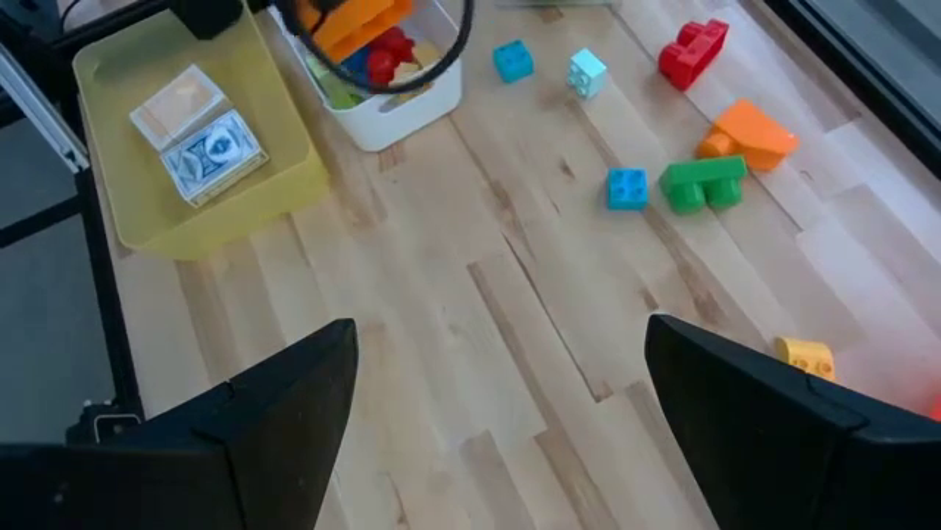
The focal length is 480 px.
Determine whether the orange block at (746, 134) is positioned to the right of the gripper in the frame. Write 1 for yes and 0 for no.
1

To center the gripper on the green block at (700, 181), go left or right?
The green block at (700, 181)? right.

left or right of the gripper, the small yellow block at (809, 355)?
For the small yellow block at (809, 355), it's right.

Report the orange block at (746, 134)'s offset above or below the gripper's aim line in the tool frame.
Go 13 millimetres up.

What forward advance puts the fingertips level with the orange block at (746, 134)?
333 millimetres ahead.

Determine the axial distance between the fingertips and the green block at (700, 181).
About 311 millimetres.

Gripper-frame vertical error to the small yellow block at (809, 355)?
139 millimetres down in the wrist view.

